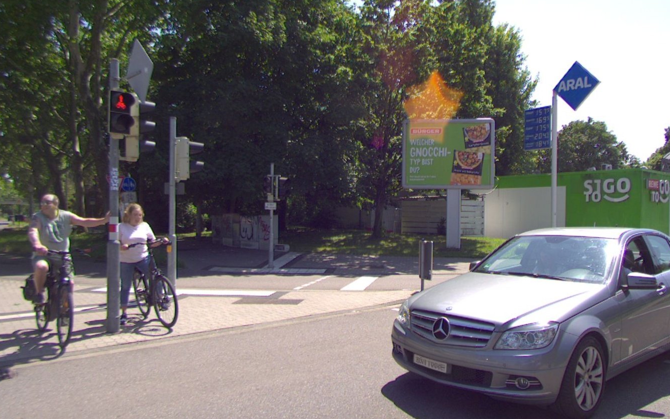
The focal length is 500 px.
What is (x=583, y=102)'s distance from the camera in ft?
69.3

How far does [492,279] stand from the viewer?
4595 mm

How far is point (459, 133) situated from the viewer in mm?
20745

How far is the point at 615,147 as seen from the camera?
67.0 meters

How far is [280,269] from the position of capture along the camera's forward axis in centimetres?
1636

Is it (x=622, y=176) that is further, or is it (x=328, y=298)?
(x=622, y=176)

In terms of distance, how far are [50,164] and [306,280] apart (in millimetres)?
34828

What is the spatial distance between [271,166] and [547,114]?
1260 cm

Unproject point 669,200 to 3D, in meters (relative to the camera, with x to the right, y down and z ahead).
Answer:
(16.57, -0.42, 23.89)

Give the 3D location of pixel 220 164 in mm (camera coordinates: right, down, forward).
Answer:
(-4481, -1694, 19722)

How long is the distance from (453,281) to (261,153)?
1592cm

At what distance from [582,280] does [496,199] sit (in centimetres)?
2494

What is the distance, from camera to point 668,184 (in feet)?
76.8

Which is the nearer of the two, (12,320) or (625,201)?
(12,320)

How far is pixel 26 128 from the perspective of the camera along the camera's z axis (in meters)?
38.0

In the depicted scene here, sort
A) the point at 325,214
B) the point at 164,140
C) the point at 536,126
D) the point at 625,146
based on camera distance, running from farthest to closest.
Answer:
the point at 625,146, the point at 325,214, the point at 536,126, the point at 164,140

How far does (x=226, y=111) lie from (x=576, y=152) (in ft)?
184

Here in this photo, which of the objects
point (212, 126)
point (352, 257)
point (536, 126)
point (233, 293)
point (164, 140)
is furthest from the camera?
point (212, 126)

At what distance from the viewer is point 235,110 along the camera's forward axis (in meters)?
20.4

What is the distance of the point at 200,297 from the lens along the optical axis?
9.71 meters

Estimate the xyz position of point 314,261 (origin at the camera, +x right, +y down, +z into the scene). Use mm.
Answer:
(-730, 1818, 18102)

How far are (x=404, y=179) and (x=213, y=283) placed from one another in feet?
36.7

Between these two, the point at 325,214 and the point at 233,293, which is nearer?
the point at 233,293
